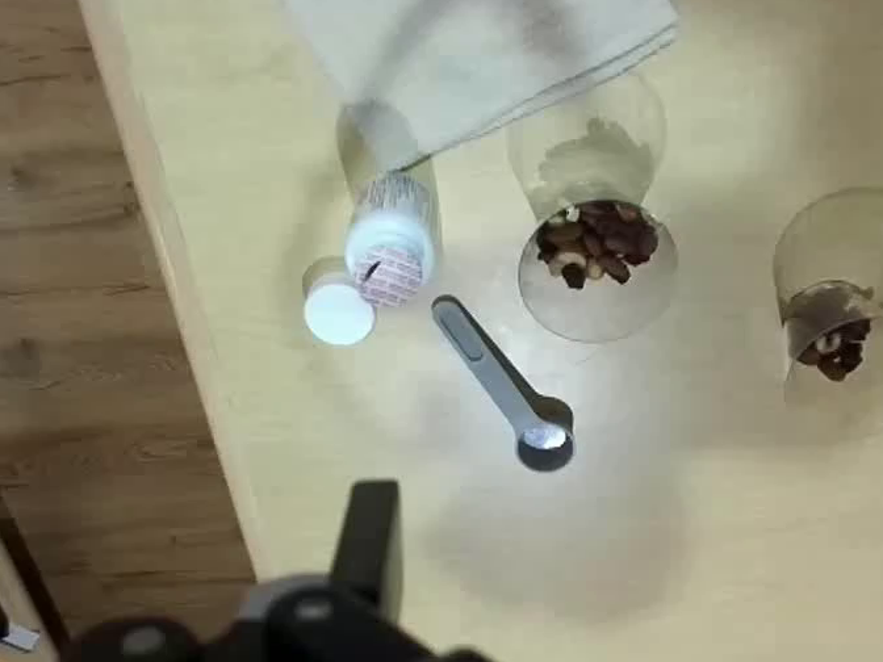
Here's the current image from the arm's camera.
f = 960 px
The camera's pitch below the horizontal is 59°.
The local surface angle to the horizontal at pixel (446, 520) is 0°.
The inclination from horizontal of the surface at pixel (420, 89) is 4°.
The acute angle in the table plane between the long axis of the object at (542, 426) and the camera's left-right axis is 60°.
